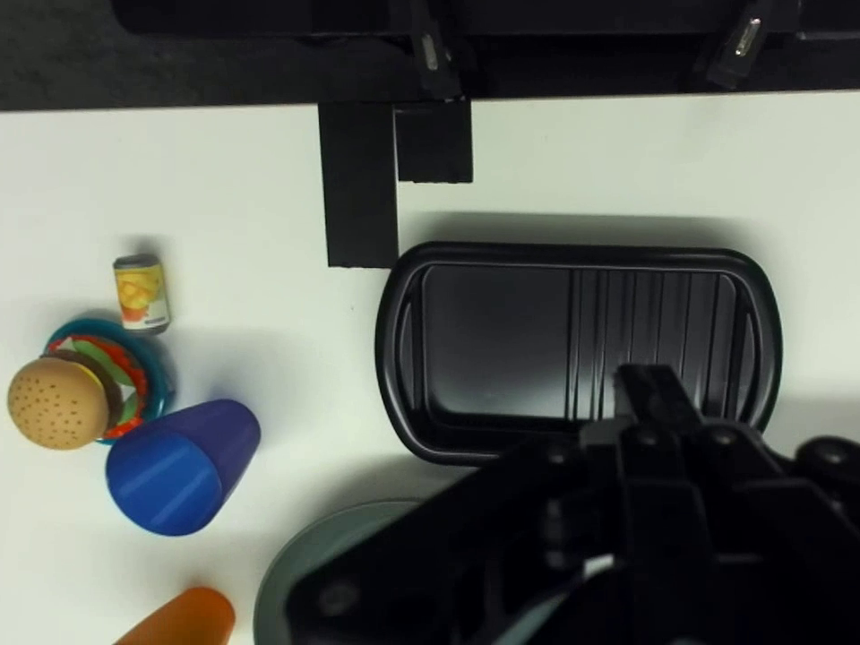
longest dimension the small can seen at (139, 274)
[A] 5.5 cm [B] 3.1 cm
[A] 5.5 cm
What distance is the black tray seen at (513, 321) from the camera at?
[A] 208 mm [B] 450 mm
[B] 450 mm
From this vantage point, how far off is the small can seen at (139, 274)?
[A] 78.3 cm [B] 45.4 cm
[B] 45.4 cm
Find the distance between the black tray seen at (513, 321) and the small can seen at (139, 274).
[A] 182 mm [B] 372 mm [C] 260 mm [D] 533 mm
[C] 260 mm
